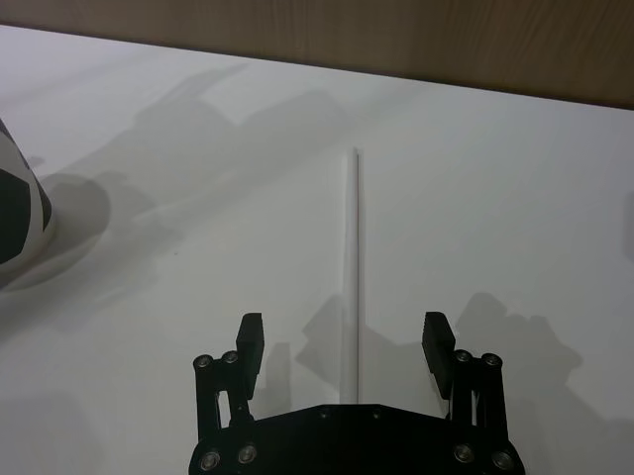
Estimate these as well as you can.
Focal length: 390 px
Along the viewing direction, how far away is the straw? Roughly is fine. Write numbers in words. Two hundred forty-one millimetres.
Locate the table with one point. (554, 198)
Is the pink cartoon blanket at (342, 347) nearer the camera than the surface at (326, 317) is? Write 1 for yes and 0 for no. Not visible.
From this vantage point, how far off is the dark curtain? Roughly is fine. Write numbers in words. Dark curtain not found.
